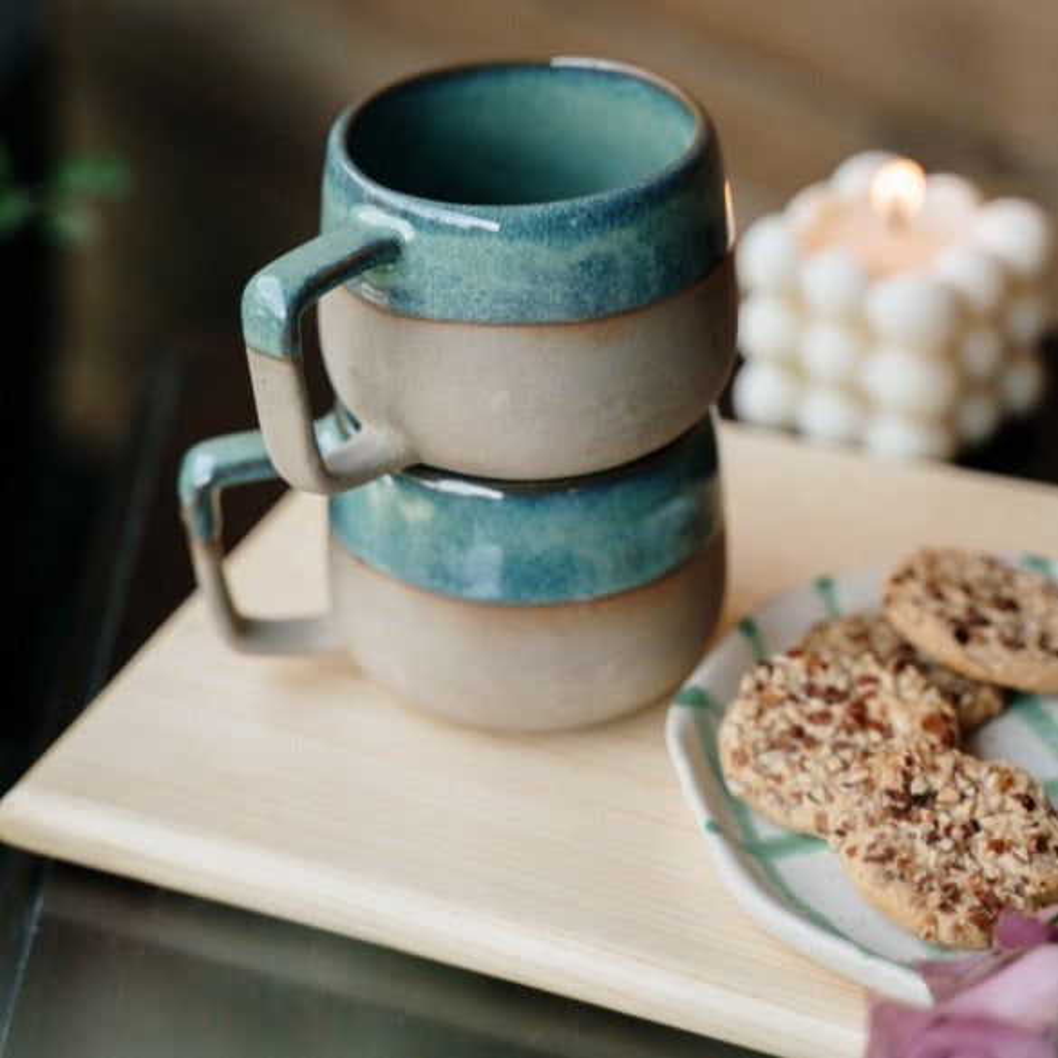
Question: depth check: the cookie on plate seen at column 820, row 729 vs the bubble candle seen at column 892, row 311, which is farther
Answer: bubble candle

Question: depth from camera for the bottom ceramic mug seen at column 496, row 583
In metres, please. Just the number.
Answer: 0.519

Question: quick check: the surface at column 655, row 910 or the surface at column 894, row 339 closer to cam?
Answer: surface at column 655, row 910

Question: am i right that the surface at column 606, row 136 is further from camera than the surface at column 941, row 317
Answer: nope

